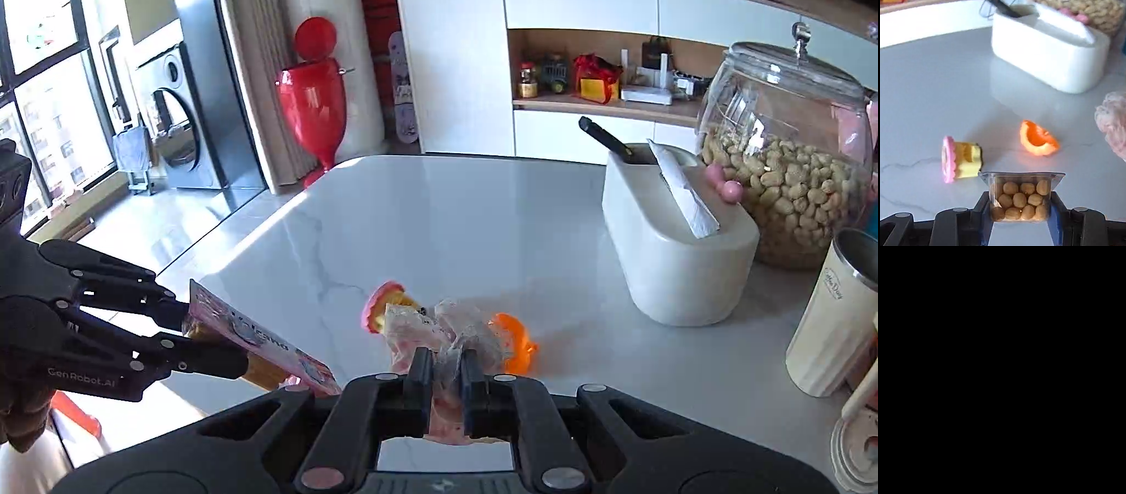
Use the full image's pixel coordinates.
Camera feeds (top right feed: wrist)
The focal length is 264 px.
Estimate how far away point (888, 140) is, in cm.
36.5
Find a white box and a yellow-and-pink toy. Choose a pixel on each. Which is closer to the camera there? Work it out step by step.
White box: at (1049, 57), depth ≈ 42.3 cm
Yellow-and-pink toy: at (961, 162), depth ≈ 29.6 cm
Comparison: 29.6 < 42.3
Answer: yellow-and-pink toy
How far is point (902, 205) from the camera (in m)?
0.286
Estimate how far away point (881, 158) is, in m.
0.336
